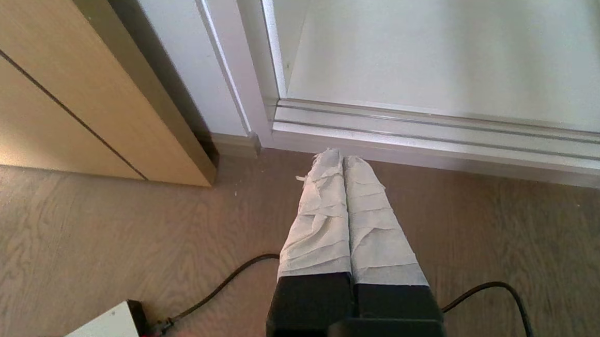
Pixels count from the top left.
How far does the camera sit from the spot at pixel <513, 162>? approx. 29.1 in
What's the length of the vector from the spot at pixel <81, 272> to the spot at pixel <574, 318>? approx. 40.0 in
Estimate the camera's range to the spot at pixel <544, 174>. approx. 29.6 in
Camera distance of the spot at pixel <254, 212>? approx. 30.2 in
